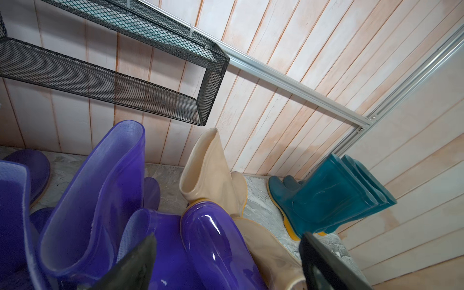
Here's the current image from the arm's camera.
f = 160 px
Question: left or right of the gripper, the beige boot at x=208, y=181?
Answer: left

Question: What's the approach distance from the fingertips to the beige boot at x=208, y=181? No need to be exact.
Answer: 155 mm

